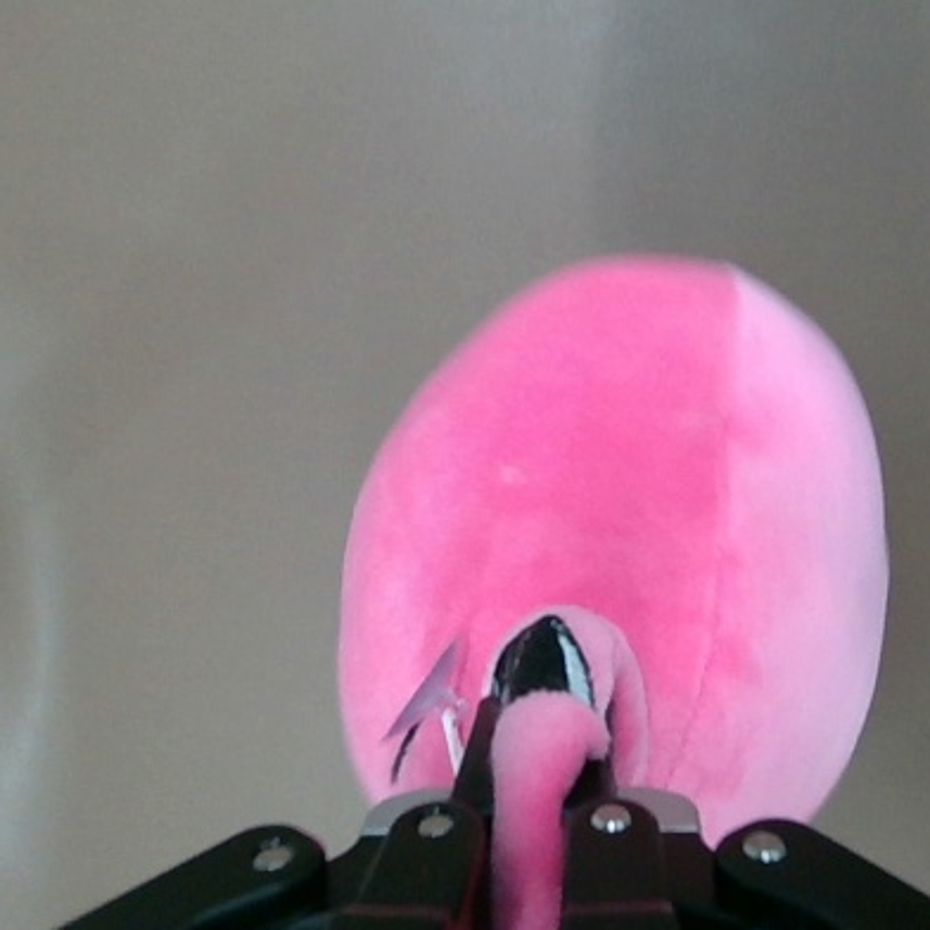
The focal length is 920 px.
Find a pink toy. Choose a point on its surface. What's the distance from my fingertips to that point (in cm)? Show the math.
Where the fingertips would meet: at (545, 746), depth ~ 16.4 cm
Pink toy: at (639, 461), depth ~ 19.7 cm
Ahead = object depth - fingertip depth = 19.7 - 16.4 = 3.3 cm
Right of the fingertips ~ 1.8 cm
Down from the fingertips ~ -4.9 cm
Distance = sqrt(ahead**2 + right**2 + down**2) = sqrt(3.3**2 + 1.8**2 + (-4.9)**2) = 6.2 cm
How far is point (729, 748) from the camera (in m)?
0.192
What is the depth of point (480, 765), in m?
0.135
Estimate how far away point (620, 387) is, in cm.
20.3
